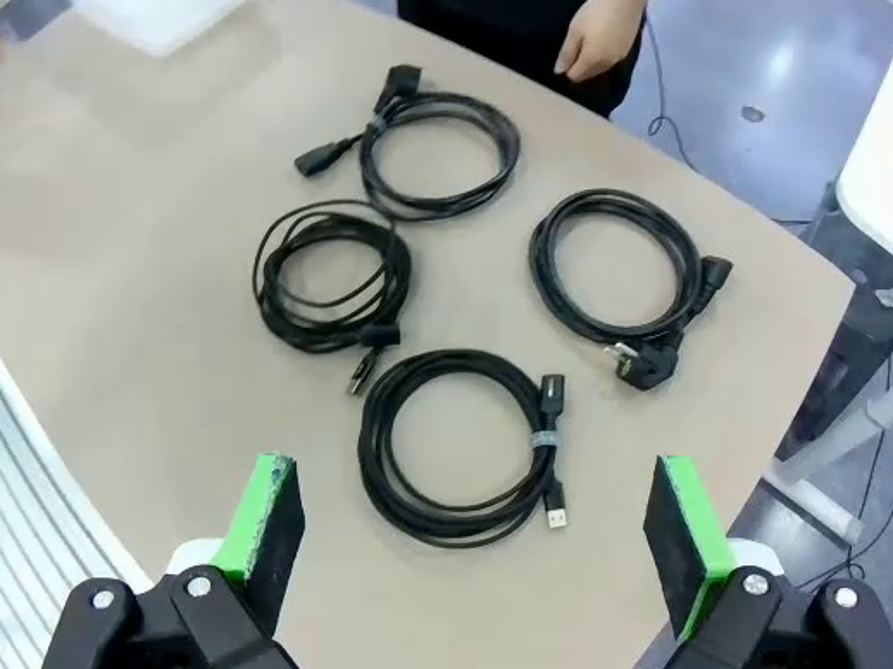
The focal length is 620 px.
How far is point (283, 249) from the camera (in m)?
0.537
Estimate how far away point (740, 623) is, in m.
0.083
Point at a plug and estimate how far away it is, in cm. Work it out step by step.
Pixel: (649, 366)
Edges: (641, 345), (641, 390)
Apparent size = 390 - 345 = 45 px
Physical size: about 3.5 cm
Distance from the camera = focal length * physical size / apparent size = 620 * 3.5 / 45 = 48.2 cm
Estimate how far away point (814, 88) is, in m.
1.843
